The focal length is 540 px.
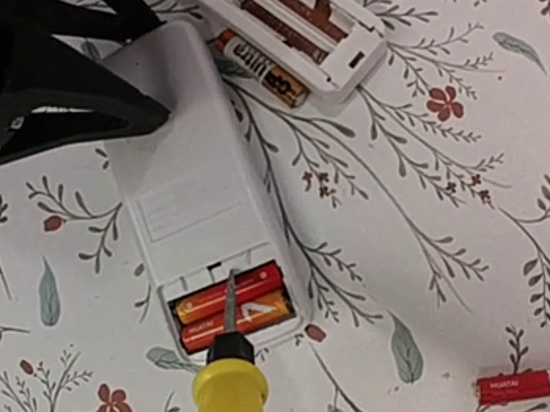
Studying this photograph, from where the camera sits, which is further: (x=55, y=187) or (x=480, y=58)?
(x=55, y=187)

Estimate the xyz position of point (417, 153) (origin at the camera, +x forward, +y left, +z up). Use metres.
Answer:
(0.197, -0.054, 0.020)

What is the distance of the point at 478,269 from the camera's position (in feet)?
0.62

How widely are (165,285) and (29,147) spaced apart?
0.07m

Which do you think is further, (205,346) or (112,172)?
(112,172)

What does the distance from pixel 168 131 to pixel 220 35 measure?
0.05 metres

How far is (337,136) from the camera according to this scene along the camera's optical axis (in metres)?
0.20

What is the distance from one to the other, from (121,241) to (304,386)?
9.6 centimetres

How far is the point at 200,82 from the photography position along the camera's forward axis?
19.9 cm

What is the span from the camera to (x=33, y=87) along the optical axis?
0.13 meters

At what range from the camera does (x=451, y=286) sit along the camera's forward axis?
19.0 centimetres

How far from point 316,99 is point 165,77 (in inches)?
2.34

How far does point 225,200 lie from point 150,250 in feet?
0.12

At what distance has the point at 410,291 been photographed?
193mm

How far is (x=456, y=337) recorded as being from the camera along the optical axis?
0.19 m

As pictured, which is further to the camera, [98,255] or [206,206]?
[98,255]

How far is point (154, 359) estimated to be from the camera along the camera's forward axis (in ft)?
0.69

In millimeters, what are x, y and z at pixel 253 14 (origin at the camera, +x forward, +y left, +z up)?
(207, 8, 77)

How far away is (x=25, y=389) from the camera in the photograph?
0.23m

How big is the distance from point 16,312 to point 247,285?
0.393 ft

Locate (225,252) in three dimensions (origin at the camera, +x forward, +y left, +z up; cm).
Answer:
(19.3, 1.8, -1.7)
